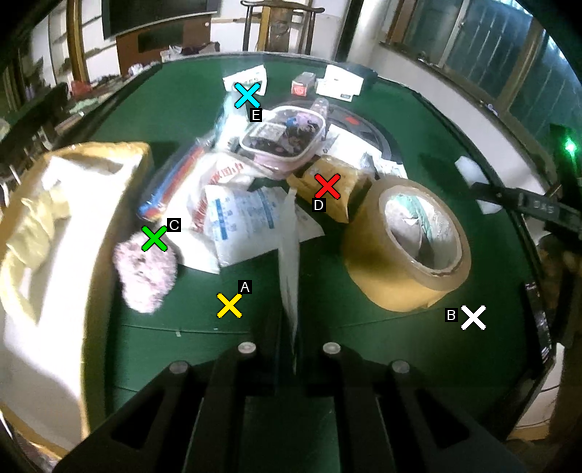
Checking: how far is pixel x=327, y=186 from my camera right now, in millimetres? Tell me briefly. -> The camera is separated from pixel x=327, y=186 by 187 millimetres.
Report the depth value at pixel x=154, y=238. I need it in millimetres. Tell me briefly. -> Pixel x=154, y=238 lies at roughly 136 millimetres from the camera.
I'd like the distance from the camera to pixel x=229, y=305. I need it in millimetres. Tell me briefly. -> Pixel x=229, y=305 has a depth from the camera of 152 millimetres.
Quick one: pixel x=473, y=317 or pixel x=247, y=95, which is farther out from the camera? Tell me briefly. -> Comparing pixel x=247, y=95 with pixel x=473, y=317, the object at greater depth is pixel x=247, y=95.
